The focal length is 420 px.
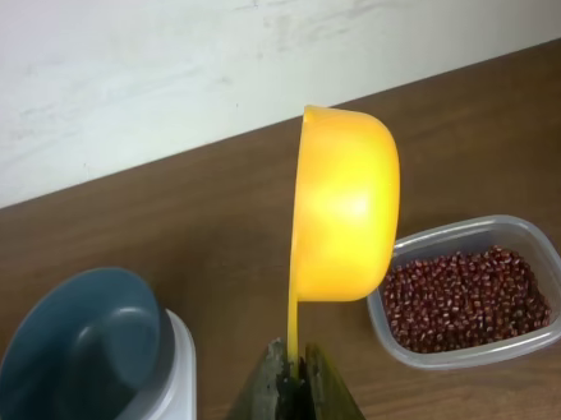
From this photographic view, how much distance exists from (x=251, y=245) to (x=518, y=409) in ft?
1.072

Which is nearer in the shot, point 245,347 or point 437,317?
point 437,317

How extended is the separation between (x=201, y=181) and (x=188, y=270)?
14.4 cm

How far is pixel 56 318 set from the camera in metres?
0.446

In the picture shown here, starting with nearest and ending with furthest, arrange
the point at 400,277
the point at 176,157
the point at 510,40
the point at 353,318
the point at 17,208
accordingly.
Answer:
1. the point at 400,277
2. the point at 353,318
3. the point at 510,40
4. the point at 176,157
5. the point at 17,208

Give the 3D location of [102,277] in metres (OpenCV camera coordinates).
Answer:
(-0.184, 0.070, 0.439)

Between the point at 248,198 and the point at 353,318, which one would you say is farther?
the point at 248,198

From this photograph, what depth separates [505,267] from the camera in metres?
0.370

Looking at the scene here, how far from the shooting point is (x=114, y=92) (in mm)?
571

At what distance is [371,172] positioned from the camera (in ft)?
0.313

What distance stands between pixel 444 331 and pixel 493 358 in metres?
0.050

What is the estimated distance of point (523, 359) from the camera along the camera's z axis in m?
0.362

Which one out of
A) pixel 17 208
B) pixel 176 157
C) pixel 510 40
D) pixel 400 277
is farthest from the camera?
pixel 17 208

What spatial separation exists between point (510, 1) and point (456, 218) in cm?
30.0

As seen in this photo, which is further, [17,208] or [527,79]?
[17,208]

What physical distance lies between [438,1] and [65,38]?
0.459 metres

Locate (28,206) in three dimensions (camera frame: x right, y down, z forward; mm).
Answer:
(-422, -6, 713)

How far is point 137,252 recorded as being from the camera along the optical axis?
22.83 inches

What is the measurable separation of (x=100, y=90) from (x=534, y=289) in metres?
0.562

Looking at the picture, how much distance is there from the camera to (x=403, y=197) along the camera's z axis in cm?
49.7

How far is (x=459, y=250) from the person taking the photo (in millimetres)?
387

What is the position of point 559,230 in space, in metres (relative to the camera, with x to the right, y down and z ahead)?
(0.290, 0.021, 0.415)

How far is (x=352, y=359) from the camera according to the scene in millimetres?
410
